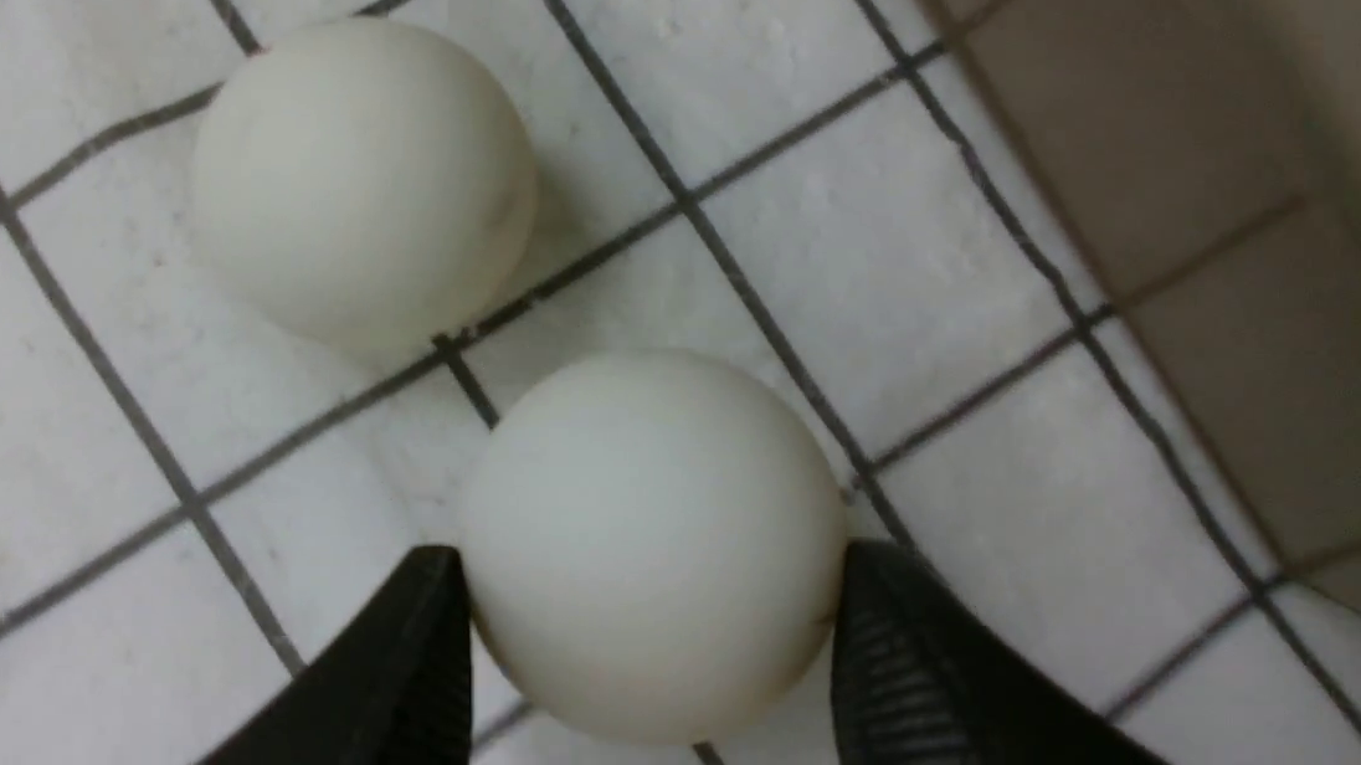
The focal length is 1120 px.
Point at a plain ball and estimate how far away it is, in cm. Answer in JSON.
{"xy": [652, 524], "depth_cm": 10.9}
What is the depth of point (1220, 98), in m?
0.103
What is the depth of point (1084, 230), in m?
0.157
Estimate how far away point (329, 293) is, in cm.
12.2
